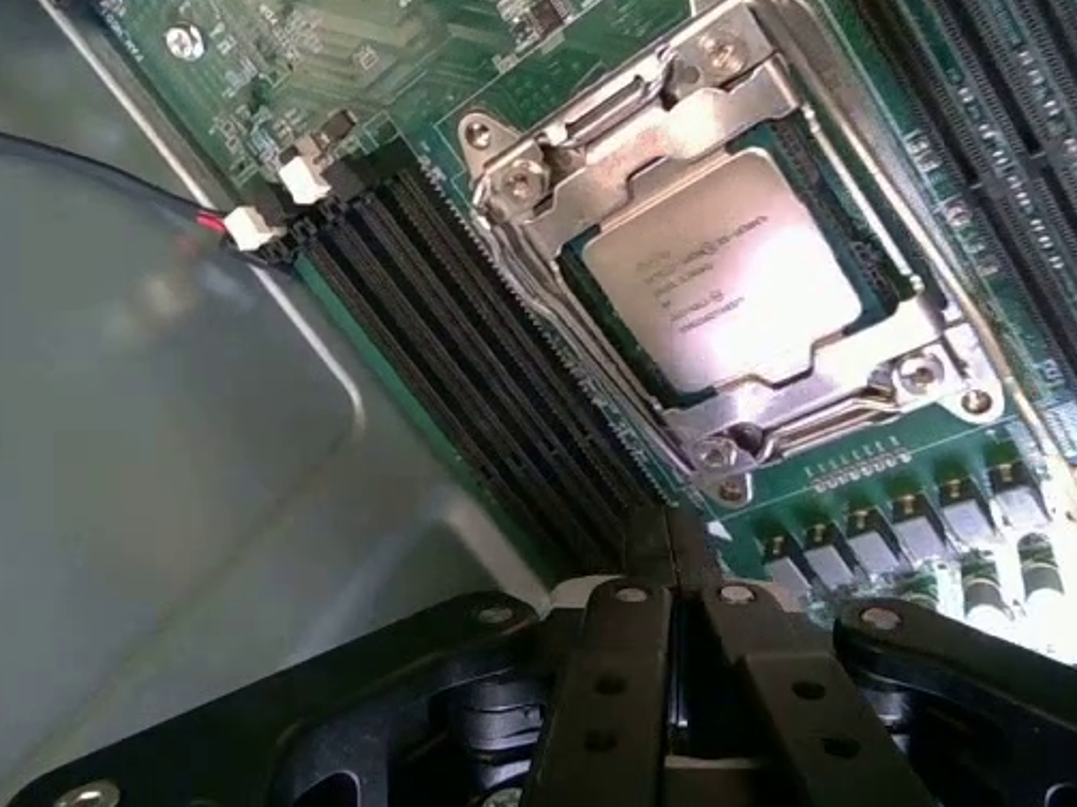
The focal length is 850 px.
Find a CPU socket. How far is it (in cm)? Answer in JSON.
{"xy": [709, 227], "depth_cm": 15.5}
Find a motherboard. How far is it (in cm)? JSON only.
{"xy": [784, 159], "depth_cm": 14.9}
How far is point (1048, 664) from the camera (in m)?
0.092
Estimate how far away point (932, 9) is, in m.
0.132
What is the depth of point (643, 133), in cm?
15.2
